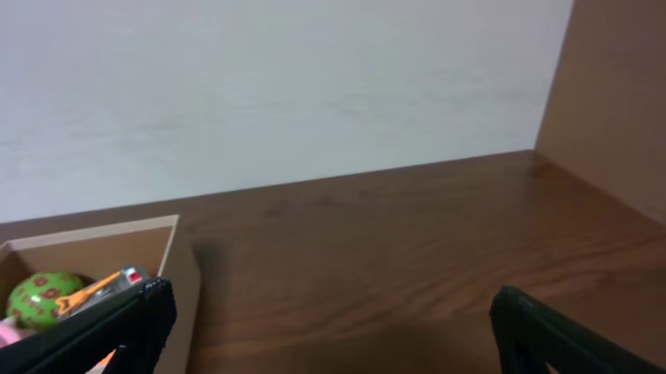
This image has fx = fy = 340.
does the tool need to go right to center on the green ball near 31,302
Nope
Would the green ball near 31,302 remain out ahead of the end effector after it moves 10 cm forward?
Yep
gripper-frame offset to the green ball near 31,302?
30.4 cm to the left, 17.8 cm down, 18.5 cm forward
